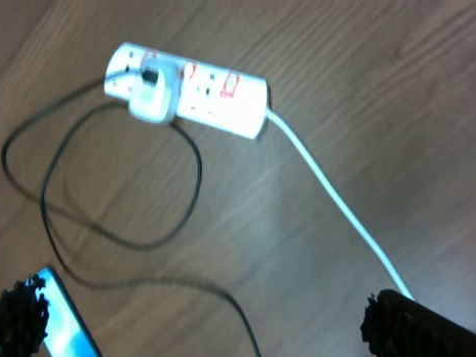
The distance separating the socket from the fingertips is 31.2 centimetres.
